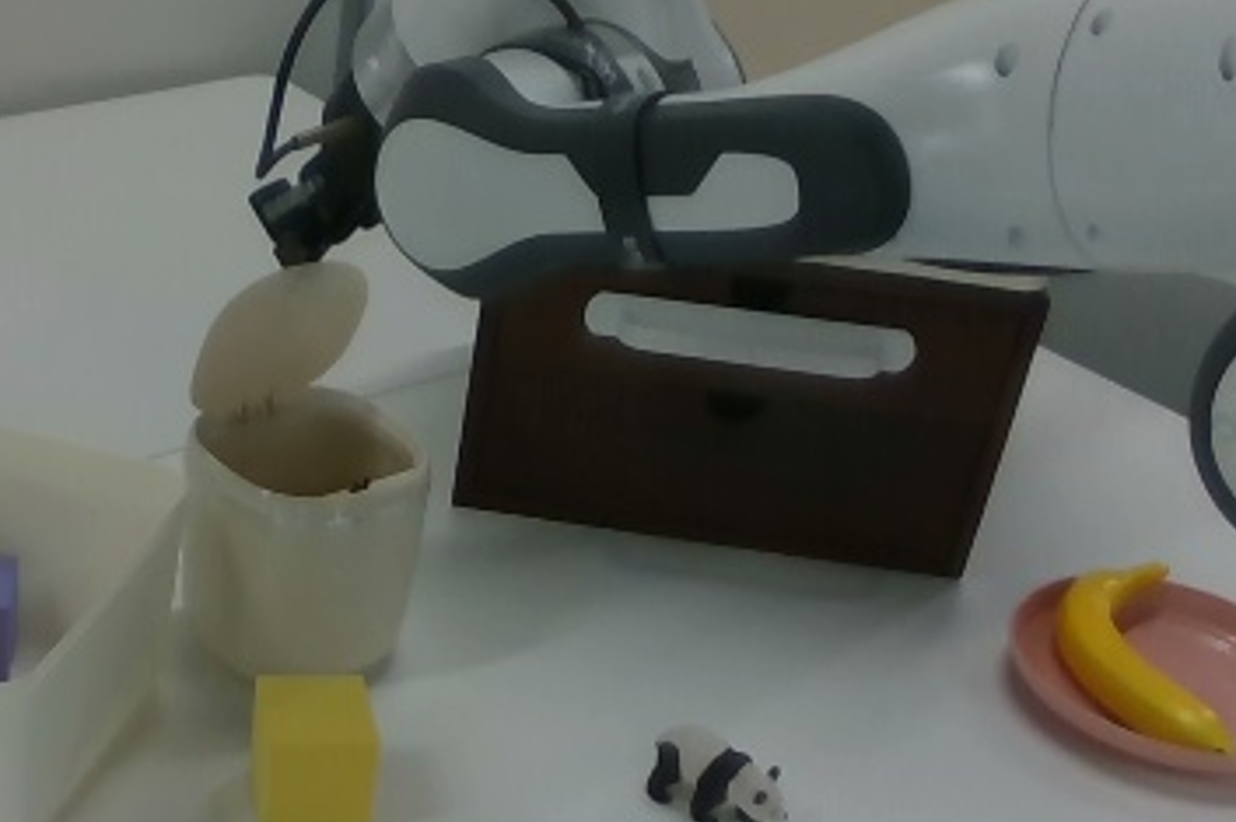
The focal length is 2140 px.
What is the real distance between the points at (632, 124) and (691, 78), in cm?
12.1
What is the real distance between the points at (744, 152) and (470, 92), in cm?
13.6
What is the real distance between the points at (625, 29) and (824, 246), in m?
0.187
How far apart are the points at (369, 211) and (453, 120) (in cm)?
27.6
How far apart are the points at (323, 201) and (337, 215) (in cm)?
2.4
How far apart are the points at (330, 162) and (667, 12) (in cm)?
22.6
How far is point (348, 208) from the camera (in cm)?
112.3
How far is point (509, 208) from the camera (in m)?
0.869
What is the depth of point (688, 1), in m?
0.923
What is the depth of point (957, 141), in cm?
75.0
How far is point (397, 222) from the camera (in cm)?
91.0
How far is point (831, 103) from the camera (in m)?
0.766
